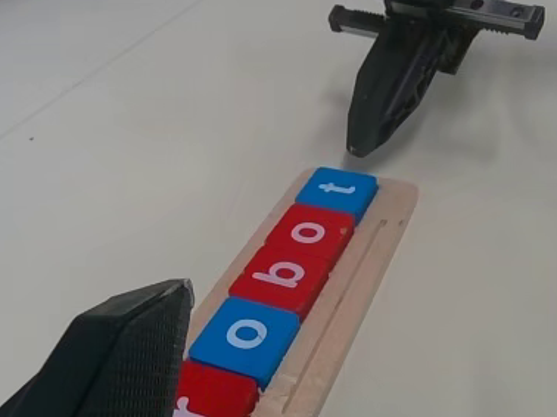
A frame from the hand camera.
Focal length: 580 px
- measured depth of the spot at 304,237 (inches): 9.5
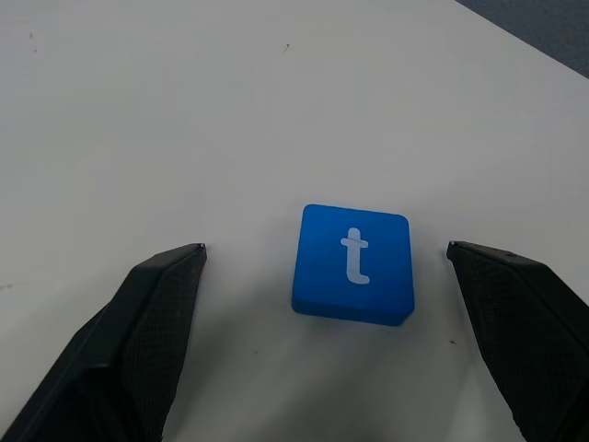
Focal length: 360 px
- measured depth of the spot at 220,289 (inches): 4.3
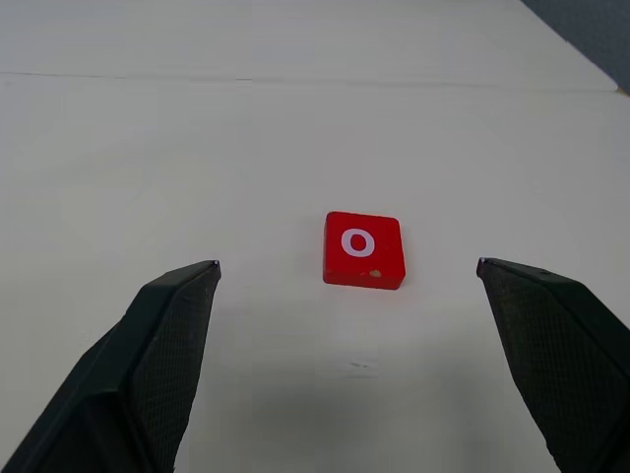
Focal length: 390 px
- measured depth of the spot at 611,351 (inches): 2.4
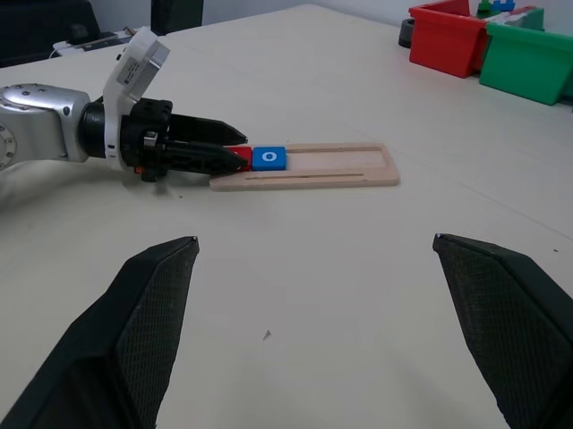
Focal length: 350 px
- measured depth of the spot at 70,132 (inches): 10.7
